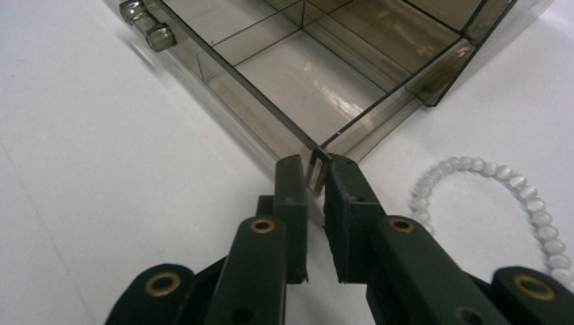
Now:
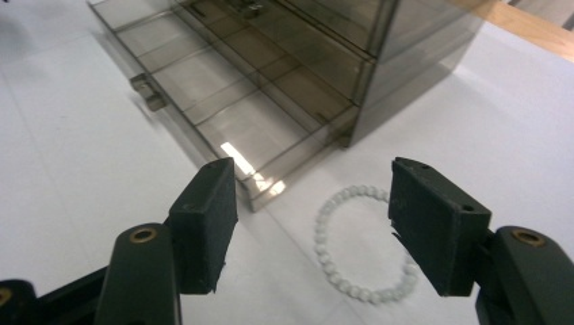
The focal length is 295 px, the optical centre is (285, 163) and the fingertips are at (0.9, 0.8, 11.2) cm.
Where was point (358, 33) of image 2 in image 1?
out of view
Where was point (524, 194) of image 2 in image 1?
out of view
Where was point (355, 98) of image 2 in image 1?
[470, 26]
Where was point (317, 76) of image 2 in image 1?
[402, 1]
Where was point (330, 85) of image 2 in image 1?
[425, 12]
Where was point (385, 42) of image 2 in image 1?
out of view
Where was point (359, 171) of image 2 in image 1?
[453, 138]
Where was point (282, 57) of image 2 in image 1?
out of view
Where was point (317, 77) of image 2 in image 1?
[402, 2]
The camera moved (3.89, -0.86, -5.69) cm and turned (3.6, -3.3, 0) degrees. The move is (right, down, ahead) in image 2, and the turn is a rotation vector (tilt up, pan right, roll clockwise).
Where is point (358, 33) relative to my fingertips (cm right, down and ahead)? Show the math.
Same point in image 1: out of view, so can't triangulate
Estimated depth ≈ 14.2 cm
Right of the camera = (x − centre x) × depth / focal length = (358 − 285) × 14.2 / 295 = 3.5 cm
Down from the camera = (y − centre y) × depth / focal length = (33 − 163) × 14.2 / 295 = -6.3 cm
Offset = (right, down, depth) − fingertips = (3.5, -6.3, 14.2) − (0.9, 0.8, 11.2) = (2.6, -7.1, 3.0) cm
Is that point where the fingertips would close? no
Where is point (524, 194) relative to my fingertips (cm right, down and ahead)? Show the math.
Same point in image 1: out of view, so can't triangulate
Estimated depth ≈ 18.5 cm
Right of the camera ≈ 15.2 cm
Down from the camera ≈ 2.0 cm
Offset = (right, down, depth) − fingertips = (15.2, 2.0, 18.5) − (0.9, 0.8, 11.2) = (14.3, 1.2, 7.3) cm
Is that point where the fingertips would close? no
